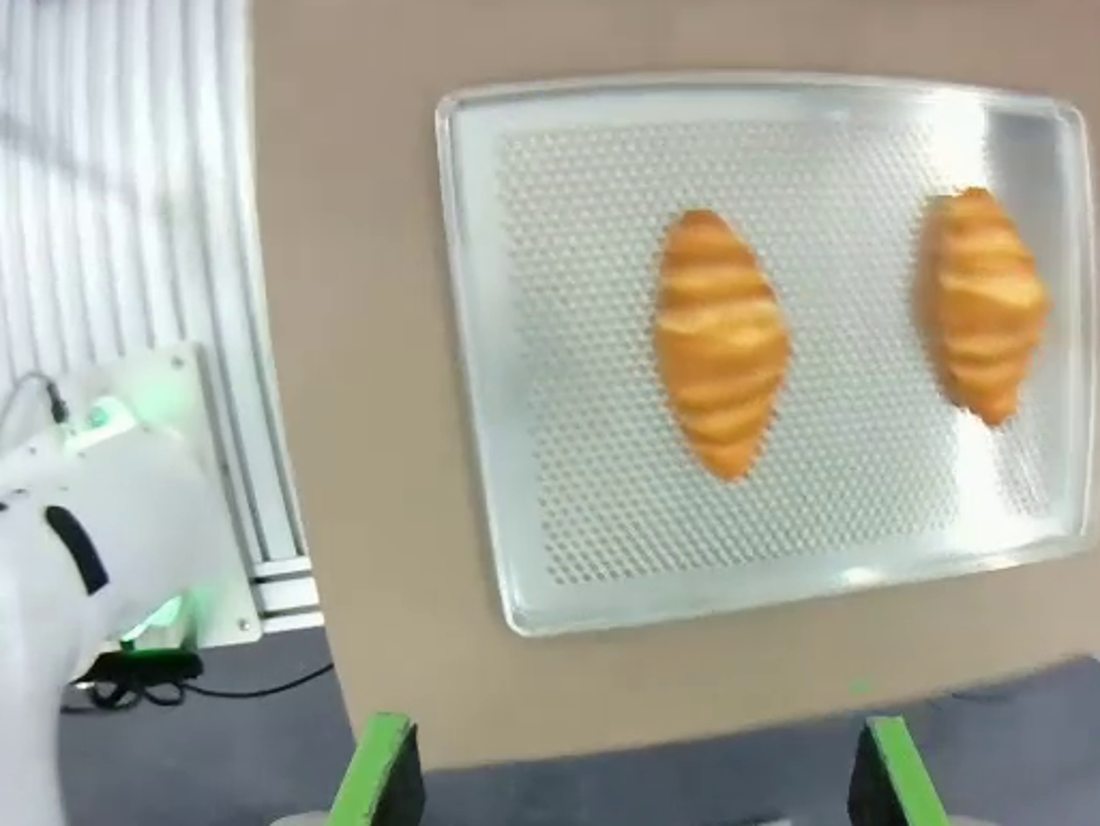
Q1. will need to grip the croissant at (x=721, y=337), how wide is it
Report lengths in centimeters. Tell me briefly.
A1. The croissant at (x=721, y=337): about 7.1 cm.

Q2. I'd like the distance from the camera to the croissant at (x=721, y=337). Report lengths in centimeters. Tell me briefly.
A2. 38.6 cm or so.

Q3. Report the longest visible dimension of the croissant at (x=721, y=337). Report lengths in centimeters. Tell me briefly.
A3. Roughly 14.1 cm.

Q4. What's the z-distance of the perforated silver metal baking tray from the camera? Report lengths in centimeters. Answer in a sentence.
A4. The camera is 47.1 cm from the perforated silver metal baking tray.

